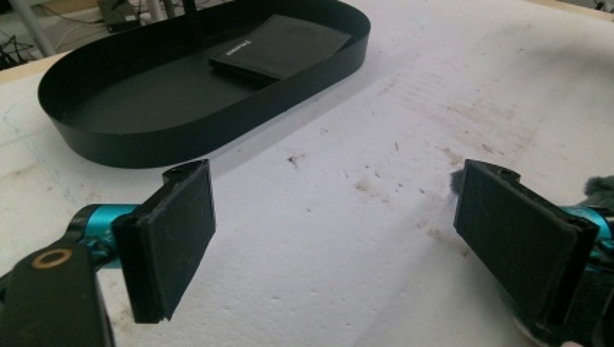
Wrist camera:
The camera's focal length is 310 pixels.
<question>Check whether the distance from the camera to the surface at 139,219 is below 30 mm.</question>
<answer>No.</answer>
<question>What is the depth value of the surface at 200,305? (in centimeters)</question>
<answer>Approx. 14.5 cm.</answer>
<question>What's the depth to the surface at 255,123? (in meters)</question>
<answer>Approx. 0.239 m.</answer>
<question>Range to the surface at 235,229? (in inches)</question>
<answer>Approx. 6.9 in.</answer>
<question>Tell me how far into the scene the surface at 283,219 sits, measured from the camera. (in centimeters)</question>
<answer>Approx. 18.2 cm.</answer>
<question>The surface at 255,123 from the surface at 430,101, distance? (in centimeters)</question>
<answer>Approx. 16.1 cm.</answer>
